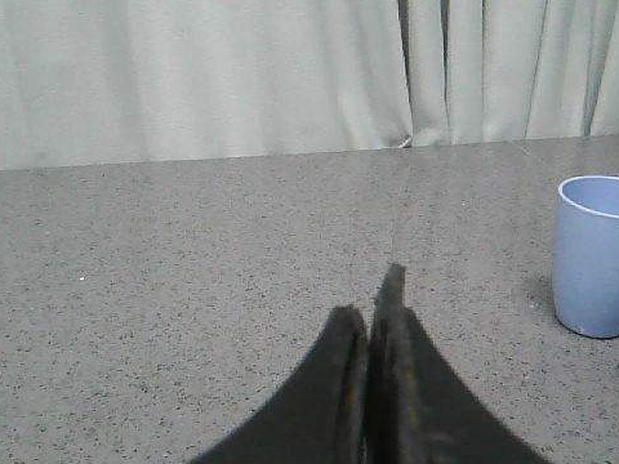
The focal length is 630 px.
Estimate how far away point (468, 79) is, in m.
0.859
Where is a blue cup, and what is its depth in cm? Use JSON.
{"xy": [610, 255], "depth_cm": 43.2}
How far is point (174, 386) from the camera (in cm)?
41.0
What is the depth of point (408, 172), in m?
0.782
